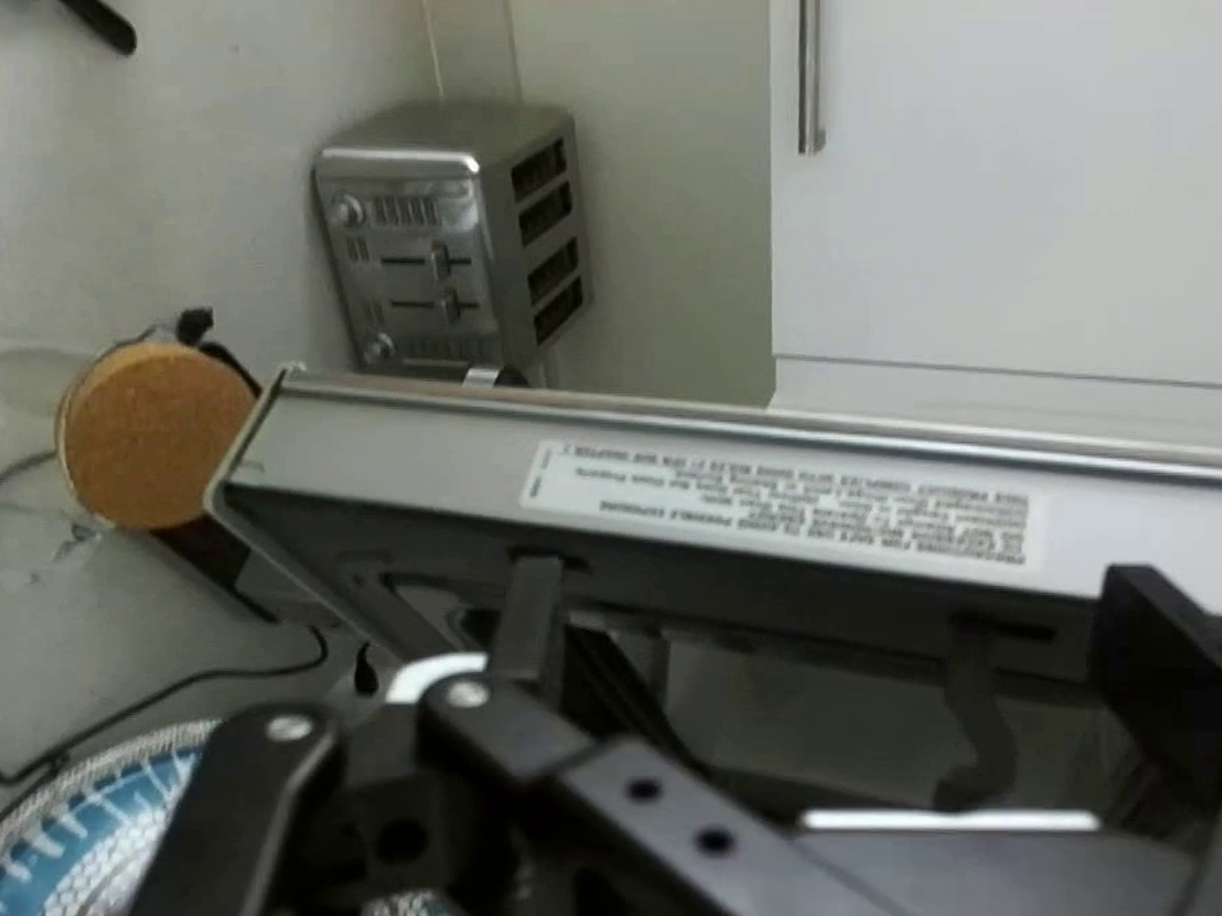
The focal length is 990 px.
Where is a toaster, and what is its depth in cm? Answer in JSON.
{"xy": [445, 229], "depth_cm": 96.5}
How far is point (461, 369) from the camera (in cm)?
103.8
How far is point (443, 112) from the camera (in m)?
1.071
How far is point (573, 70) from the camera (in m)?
1.102
